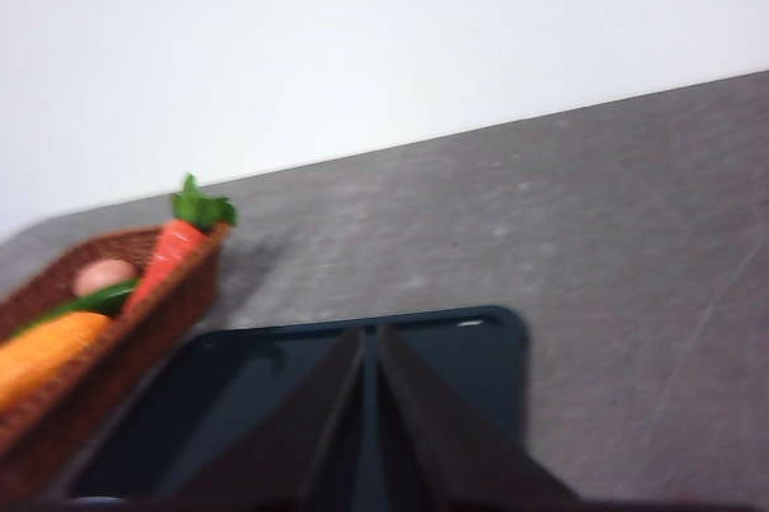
What's the along-axis gap between the gripper tips and the brown wicker basket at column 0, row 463?
A. 0.150 metres
B. 0.088 metres
A
Where does the brown wicker basket sit laterally compared with the fingertips?
A. 0.209 metres left
B. 0.209 metres right
A
quick one: wrist camera frame, up or down for the fingers to point at the brown wicker basket
A. up
B. down
B
